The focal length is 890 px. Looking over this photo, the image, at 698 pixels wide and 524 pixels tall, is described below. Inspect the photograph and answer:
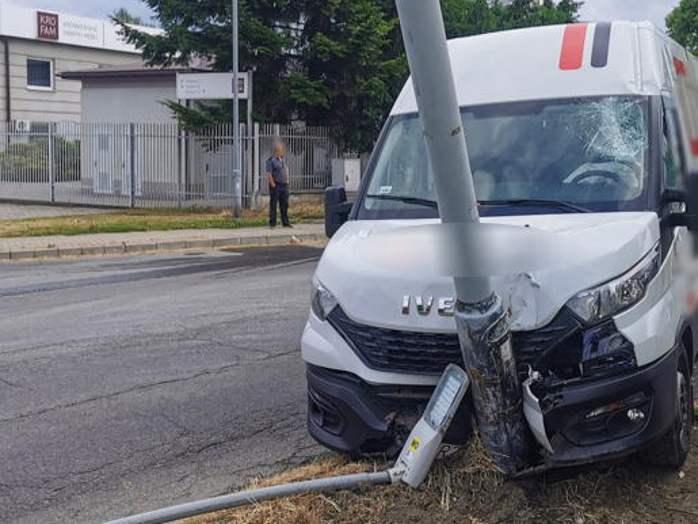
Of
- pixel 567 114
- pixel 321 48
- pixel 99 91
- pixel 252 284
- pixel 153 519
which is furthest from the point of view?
pixel 99 91

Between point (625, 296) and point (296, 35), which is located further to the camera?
point (296, 35)

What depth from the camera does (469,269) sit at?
10.7ft

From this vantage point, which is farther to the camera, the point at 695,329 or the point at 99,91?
the point at 99,91

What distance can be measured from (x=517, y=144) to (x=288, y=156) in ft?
61.9

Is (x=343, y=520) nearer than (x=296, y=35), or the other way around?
(x=343, y=520)

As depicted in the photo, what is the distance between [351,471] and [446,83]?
2126 mm

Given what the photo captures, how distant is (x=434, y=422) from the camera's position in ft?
12.0

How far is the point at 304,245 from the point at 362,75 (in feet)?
23.6

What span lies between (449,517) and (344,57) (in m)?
19.7

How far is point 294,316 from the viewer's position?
8939mm

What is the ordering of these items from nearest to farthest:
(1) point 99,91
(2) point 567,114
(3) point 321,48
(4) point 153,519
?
1. (4) point 153,519
2. (2) point 567,114
3. (3) point 321,48
4. (1) point 99,91

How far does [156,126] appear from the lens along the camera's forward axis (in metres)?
23.4

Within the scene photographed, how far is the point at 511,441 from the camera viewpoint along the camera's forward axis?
359 cm

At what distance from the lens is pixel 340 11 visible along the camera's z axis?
21.5 metres

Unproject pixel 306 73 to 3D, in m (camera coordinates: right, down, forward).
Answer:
(-1.09, -4.90, 23.11)

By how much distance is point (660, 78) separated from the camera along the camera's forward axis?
15.7ft

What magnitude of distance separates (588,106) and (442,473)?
2.12 m

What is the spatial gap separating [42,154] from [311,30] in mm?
8806

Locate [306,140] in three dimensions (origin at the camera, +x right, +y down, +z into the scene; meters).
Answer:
(-1.10, -3.20, 23.39)

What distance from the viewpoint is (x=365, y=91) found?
22.5 m

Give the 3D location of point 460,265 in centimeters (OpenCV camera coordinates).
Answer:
(41, 1, 328)

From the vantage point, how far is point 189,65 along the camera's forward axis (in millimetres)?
24329
